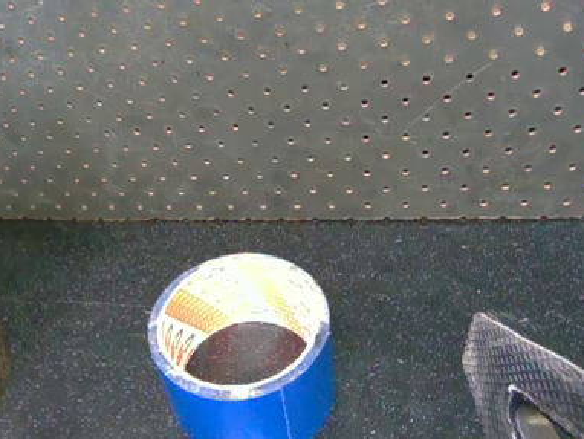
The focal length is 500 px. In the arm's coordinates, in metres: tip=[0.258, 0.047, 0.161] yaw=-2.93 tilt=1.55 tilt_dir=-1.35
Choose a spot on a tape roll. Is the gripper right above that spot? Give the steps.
Tape roll: pixel (242, 340)
Spot straight below the gripper: below the picture
Gap right in the picture ≈ -0.024 m
Gap up in the picture ≈ 0.133 m
Picture right, in the arm's axes = (cos(yaw), sin(yaw)) = (cos(-2.93), sin(-2.93)) = (-0.978, -0.210)
Picture up, in the arm's axes = (-sin(yaw), cos(yaw)) = (0.210, -0.978)
Move = gap right × picture right + gap up × picture up = -0.024 × (-0.978, -0.210) + 0.133 × (0.210, -0.978) = (0.051, -0.125) m
Goal = tip + move = (0.258, 0.047) + (0.051, -0.125) = (0.309, -0.078) m
Length of the move = √(0.051² + (-0.125)²) = 0.135 m
Lined up (within 0.02 m)? 0.135 ≥ 0.02, so no
